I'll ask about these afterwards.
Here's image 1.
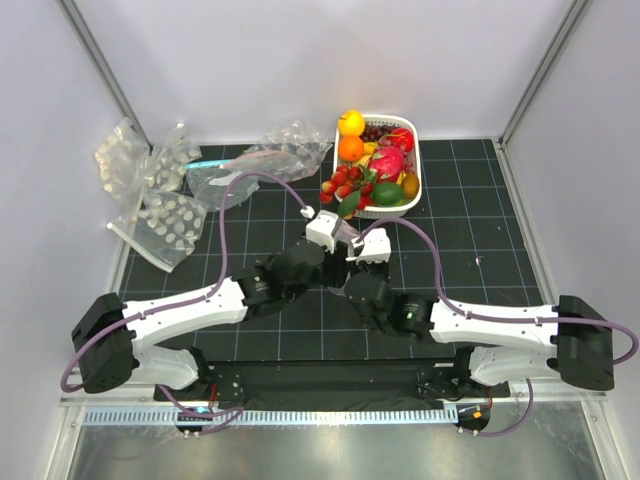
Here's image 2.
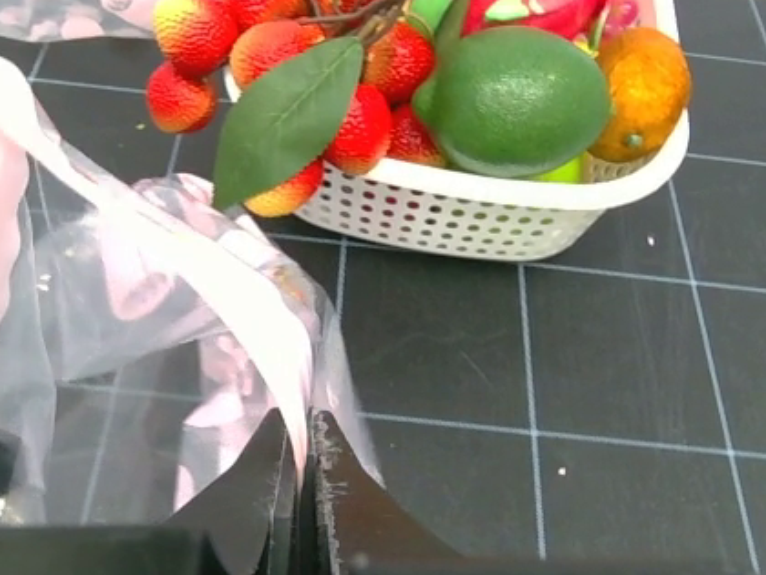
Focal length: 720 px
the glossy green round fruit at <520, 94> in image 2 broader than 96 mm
No.
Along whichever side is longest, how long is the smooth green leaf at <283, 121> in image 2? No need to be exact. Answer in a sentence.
It measures roughly 78 mm.
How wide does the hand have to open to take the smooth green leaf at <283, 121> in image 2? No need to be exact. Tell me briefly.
40 mm or so.
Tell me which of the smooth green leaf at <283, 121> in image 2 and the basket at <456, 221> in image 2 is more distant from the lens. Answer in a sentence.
My answer is the basket.
